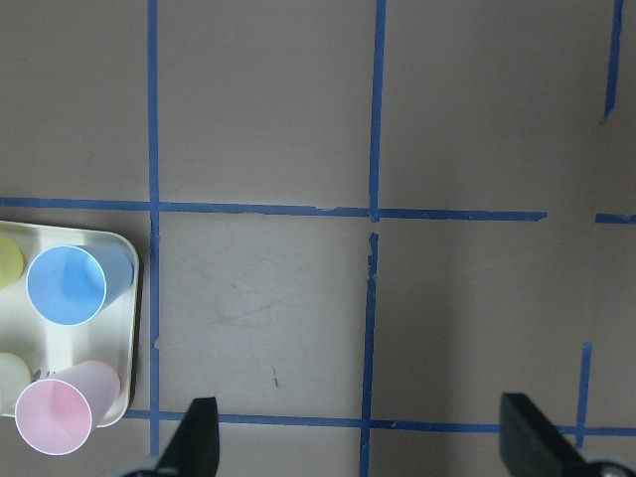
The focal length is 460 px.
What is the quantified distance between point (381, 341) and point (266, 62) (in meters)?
0.325

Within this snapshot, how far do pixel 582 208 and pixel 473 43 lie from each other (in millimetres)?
210

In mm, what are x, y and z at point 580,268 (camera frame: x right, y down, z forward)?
(282, 31, 499)

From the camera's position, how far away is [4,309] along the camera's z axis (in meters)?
0.516

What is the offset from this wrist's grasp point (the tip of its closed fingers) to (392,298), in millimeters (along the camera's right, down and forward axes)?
(66, 7, 346)

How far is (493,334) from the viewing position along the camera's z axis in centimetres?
50.8

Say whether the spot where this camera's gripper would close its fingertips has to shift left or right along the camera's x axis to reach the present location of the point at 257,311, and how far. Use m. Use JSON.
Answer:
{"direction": "left", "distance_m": 0.082}

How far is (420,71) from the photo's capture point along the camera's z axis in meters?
0.482

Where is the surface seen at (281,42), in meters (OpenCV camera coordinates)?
(-0.041, -0.207, 0.482)

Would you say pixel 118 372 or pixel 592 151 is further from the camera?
pixel 118 372

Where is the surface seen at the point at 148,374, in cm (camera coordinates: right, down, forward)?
(-19.5, 15.2, 52.2)

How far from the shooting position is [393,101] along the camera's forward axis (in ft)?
1.593

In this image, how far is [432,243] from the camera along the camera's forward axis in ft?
1.639

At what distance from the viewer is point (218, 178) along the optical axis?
498 mm

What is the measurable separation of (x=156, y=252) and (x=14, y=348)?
0.199m

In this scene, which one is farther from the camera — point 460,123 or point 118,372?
point 118,372

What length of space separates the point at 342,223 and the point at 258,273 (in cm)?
10.7

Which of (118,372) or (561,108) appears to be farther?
(118,372)

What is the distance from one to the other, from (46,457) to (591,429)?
0.626 m

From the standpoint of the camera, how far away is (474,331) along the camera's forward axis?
50.8 centimetres

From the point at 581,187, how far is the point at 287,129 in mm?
319

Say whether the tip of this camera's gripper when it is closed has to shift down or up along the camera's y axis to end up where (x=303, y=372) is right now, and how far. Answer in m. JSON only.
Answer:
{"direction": "down", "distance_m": 0.091}

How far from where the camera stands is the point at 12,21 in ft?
1.595

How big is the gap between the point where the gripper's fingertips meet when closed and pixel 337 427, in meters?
0.394

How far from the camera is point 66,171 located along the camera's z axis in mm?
501
